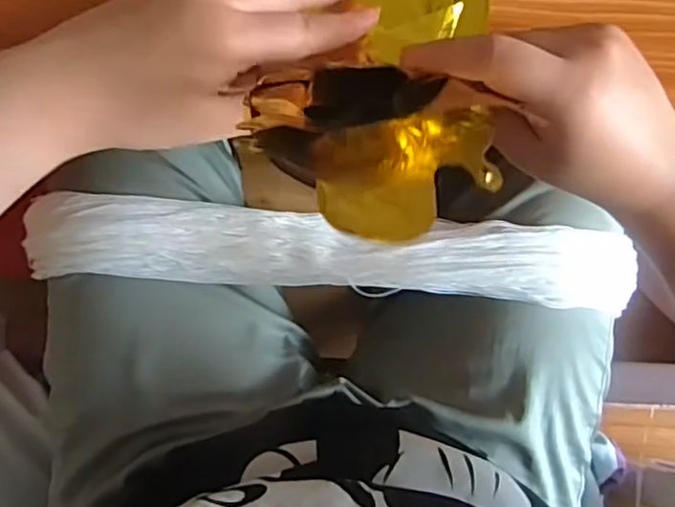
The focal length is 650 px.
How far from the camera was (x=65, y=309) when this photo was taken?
512mm

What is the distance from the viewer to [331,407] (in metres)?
0.505

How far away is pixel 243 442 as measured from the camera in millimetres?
473

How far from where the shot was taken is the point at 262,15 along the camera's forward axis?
0.301 m

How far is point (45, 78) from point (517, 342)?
0.391m

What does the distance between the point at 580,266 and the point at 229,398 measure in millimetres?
296

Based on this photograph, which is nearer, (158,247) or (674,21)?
(674,21)

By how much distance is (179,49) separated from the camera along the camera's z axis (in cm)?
29.2

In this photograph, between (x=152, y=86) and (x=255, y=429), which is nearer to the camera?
(x=152, y=86)

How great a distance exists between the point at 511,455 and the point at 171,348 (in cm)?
27.9

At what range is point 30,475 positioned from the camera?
22.58 inches

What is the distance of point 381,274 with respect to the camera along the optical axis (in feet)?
1.709

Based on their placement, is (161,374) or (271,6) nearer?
(271,6)

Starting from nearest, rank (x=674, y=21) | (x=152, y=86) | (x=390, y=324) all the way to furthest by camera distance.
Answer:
(x=152, y=86)
(x=674, y=21)
(x=390, y=324)

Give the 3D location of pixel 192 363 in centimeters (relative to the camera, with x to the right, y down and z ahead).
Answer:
(-11.1, 8.5, 49.9)

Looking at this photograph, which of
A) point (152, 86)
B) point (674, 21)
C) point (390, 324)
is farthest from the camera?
point (390, 324)

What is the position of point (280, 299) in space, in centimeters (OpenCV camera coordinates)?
(-5.2, 4.2, 59.3)

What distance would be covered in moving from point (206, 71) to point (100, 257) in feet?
0.796

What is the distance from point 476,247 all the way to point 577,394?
14.6cm

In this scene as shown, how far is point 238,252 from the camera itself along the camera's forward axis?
0.513 m

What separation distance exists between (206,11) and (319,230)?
0.253 m

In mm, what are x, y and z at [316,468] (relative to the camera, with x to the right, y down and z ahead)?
(-14, 143, 432)

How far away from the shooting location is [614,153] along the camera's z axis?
28.8cm
